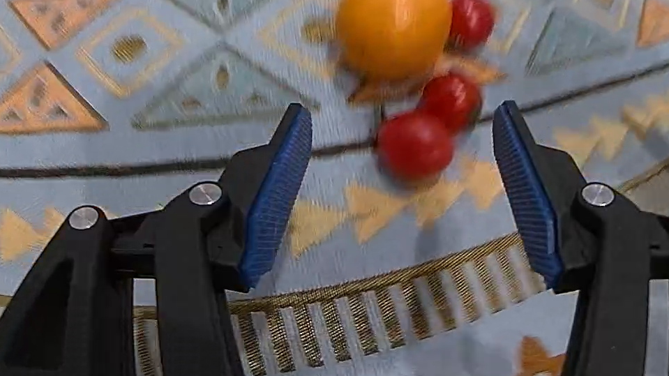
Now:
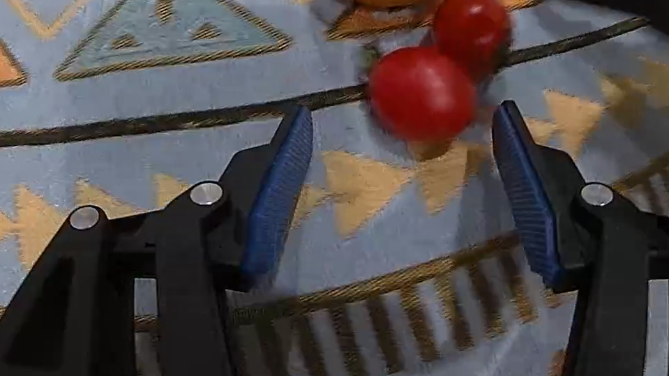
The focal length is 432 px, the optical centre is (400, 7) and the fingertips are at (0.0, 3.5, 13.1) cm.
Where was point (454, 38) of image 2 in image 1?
[440, 103]
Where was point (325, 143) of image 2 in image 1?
[345, 178]
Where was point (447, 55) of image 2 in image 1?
[434, 115]
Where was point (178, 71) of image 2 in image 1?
[235, 127]
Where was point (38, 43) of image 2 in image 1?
[115, 99]
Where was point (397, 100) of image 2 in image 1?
[397, 148]
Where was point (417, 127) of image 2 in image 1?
[412, 168]
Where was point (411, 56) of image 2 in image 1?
[407, 117]
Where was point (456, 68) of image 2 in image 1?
[441, 125]
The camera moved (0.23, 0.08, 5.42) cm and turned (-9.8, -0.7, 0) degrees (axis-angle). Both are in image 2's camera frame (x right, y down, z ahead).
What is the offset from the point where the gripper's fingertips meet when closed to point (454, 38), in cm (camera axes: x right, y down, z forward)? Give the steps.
In image 1: (440, 103)
Lens distortion: small
Without the rotation = (440, 103) rotated by (9.8, 0.7, 0) degrees = (444, 28)
Parallax in x = 444 - 454 = -10 px
Pixels from centre = 444 - 400 = 44 px
Depth = (focal length * move right - pixels from centre * move ahead) / parallax = (432 * 0.23 - 44 * 5.42) / (-10) = (99.36 - 238.48) / (-10) = -139.12 / (-10) = 13.9 cm
Right of the camera = (x - centre x) * depth / focal length = (454 - 400) * 13.9 / 432 = 1.7 cm
Down from the camera = (y - centre y) * depth / focal length = (38 - 7) * 13.9 / 432 = 1.0 cm
From the fingertips = (right, down, depth) - fingertips = (1.7, 1.0, 13.9) - (0.0, 3.5, 13.1) = (1.7, -2.5, 0.8) cm
If I closed now, would that point be between the fingertips? no
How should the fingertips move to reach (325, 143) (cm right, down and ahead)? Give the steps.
In image 1: (345, 178)
Lens distortion: too large to triangulate
Estimated depth ~ 12.5 cm
Right of the camera ~ -2.3 cm
Down from the camera ~ 4.1 cm
From the fingertips = (right, down, depth) - fingertips = (-2.3, 4.1, 12.5) - (0.0, 3.5, 13.1) = (-2.3, 0.6, -0.6) cm
If I closed now, would that point be between the fingertips? maybe
